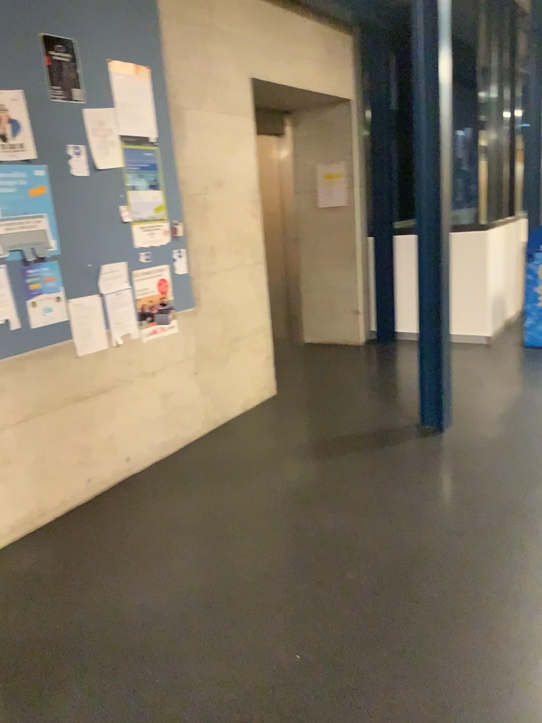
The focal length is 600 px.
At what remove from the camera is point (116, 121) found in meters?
3.17

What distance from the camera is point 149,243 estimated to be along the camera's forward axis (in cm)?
344

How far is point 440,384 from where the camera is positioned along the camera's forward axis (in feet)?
11.9

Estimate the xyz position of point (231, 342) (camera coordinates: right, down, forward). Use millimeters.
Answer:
(-266, -82, 4176)

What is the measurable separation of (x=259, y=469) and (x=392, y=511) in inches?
33.7

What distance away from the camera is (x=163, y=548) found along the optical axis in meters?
2.68

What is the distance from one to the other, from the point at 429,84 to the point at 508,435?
6.80ft

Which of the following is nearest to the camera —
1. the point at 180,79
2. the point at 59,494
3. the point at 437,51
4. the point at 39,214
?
the point at 39,214

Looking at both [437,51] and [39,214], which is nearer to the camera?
[39,214]

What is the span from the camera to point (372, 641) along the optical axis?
203 cm

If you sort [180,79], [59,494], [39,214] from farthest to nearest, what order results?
[180,79] → [59,494] → [39,214]

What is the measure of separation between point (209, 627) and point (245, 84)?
11.1 ft

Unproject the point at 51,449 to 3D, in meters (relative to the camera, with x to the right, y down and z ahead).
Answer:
(-1.08, 0.47, 2.96)

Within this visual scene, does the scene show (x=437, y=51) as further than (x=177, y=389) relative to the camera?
No

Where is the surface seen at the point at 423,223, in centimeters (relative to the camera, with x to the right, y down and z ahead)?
(88, -74, 343)

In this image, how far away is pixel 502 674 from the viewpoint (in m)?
1.83

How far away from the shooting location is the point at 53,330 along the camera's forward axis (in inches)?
115

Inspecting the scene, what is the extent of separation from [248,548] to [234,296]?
6.52 feet

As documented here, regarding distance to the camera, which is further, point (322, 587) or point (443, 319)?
point (443, 319)

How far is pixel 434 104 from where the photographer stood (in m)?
3.33

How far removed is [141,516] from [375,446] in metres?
1.44

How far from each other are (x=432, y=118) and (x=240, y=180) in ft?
4.42

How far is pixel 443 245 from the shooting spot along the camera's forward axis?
3443 mm
